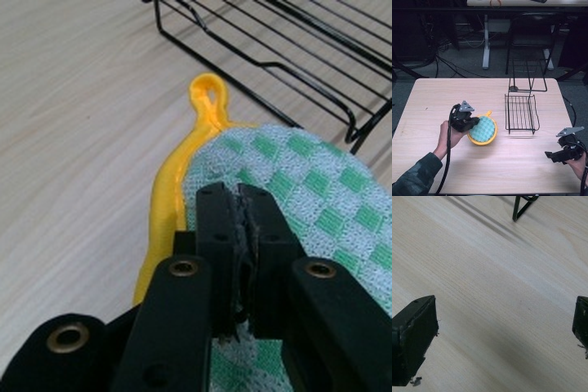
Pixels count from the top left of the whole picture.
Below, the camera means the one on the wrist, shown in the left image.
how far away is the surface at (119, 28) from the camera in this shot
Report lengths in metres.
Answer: Looks like 0.315 metres.
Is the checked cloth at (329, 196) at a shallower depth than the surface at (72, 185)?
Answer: yes
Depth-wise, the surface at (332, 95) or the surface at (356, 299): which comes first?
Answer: That would be the surface at (356, 299).
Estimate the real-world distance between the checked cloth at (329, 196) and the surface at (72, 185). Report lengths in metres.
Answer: Looks like 0.167 metres.
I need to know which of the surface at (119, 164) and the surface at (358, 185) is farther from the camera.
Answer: It's the surface at (119, 164).
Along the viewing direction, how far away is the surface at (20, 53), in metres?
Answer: About 0.300 metres.
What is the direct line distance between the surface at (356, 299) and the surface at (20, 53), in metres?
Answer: Estimated: 0.327 metres.
